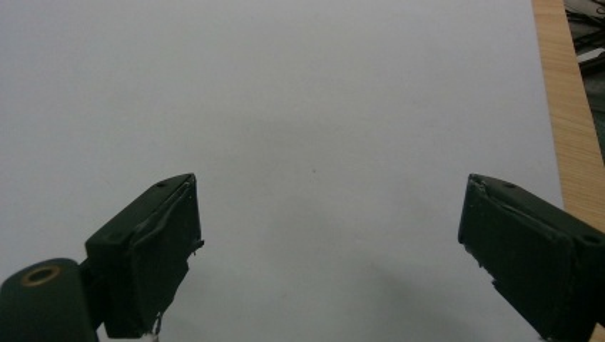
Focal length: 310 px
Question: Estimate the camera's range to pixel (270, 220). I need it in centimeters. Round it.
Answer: 14 cm

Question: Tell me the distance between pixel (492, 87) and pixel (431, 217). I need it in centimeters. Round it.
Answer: 10 cm

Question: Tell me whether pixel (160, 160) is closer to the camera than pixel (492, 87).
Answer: Yes

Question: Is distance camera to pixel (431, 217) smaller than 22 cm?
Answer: Yes

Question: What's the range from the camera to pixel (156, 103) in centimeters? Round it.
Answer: 17 cm

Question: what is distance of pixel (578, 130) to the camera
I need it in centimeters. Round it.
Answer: 18 cm

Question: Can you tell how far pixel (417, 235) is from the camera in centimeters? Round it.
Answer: 14 cm

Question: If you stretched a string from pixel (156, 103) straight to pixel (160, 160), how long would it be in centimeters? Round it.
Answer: 4 cm

